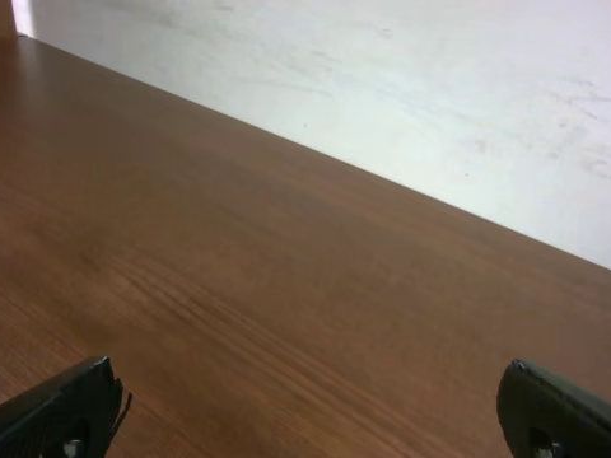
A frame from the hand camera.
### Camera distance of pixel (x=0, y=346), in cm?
~27.7 cm

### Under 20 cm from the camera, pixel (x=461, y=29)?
No

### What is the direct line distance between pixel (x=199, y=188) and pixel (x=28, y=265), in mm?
~208 mm

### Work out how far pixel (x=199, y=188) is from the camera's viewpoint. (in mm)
~508 mm

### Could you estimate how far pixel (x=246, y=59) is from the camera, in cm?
~68.2 cm

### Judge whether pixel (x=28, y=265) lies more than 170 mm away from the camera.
Yes

